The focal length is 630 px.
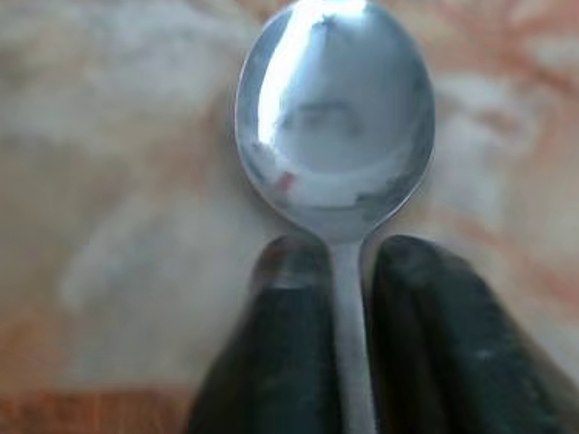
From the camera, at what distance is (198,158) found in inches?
5.53

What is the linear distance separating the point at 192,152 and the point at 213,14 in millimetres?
62

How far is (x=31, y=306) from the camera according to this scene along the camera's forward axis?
0.119 meters

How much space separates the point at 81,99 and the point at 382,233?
3.54 inches

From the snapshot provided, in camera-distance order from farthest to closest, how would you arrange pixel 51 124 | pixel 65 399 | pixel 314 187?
pixel 51 124 > pixel 314 187 > pixel 65 399

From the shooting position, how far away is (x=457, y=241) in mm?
117

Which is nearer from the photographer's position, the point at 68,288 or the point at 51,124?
the point at 68,288

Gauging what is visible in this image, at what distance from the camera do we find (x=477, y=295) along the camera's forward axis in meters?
0.084

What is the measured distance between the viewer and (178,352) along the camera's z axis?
10.9 centimetres

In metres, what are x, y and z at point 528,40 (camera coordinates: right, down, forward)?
(0.060, -0.044, 0.157)

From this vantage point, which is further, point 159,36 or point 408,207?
point 159,36

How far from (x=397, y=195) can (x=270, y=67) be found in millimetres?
38

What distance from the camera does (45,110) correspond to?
0.162 m

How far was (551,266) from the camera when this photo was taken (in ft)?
0.368

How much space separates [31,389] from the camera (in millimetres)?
107

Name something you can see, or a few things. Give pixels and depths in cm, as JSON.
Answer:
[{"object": "spoon", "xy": [334, 119], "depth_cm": 13.0}]

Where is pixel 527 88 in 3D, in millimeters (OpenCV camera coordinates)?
(55, -30, 144)

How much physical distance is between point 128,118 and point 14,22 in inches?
2.87
